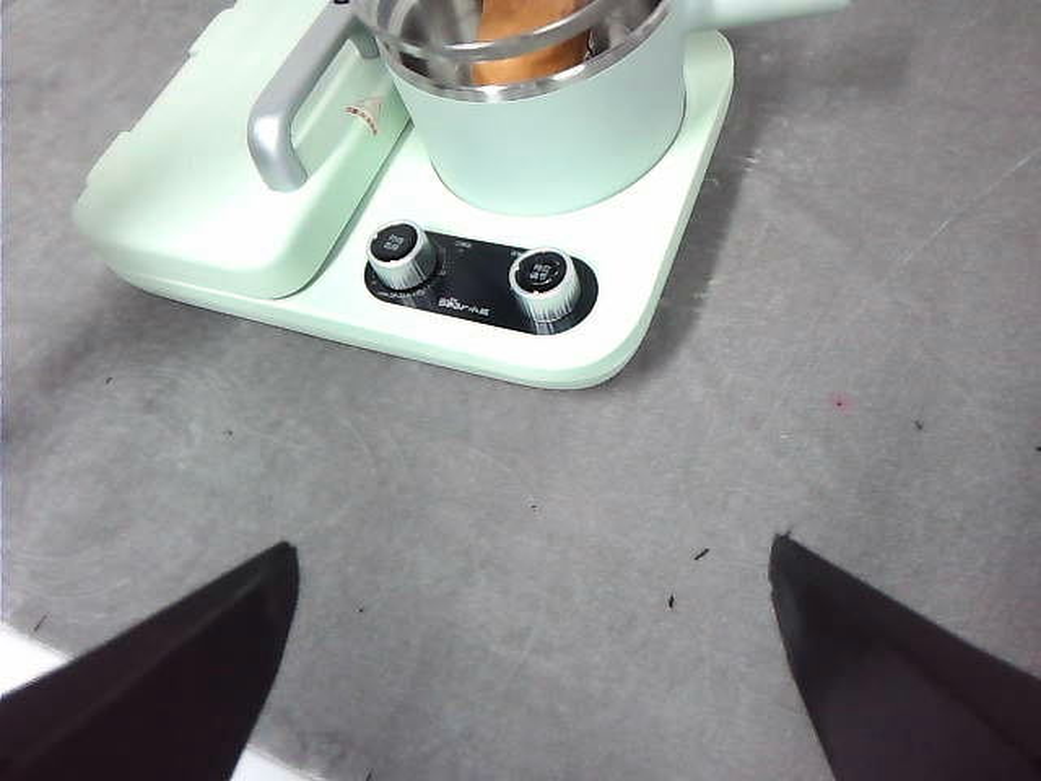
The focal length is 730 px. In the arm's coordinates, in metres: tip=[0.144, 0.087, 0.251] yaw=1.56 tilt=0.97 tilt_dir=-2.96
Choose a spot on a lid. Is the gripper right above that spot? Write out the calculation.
Lid: at (179, 204)
Going straight down, the gripper lands at: (682, 749)
Offset right in the picture ≈ -0.248 m
Offset up in the picture ≈ 0.277 m
Picture right, in the arm's axes = (cos(yaw), sin(yaw)) = (cos(1.56), sin(1.56)) = (0.011, 1.000)
Picture up, in the arm's axes = (-sin(yaw), cos(yaw)) = (-1.000, 0.011)
Move = offset right · picture right + offset up · picture up = -0.248 · (0.011, 1.000) + 0.277 · (-1.000, 0.011) = (-0.280, -0.245) m
Target = tip + move = (0.144, 0.087) + (-0.280, -0.245) = (-0.136, -0.158) m
Length of the move = √((-0.280)² + (-0.245)²) = 0.372 m
Lined up (within 0.02 m)? 0.372 ≥ 0.02, so no
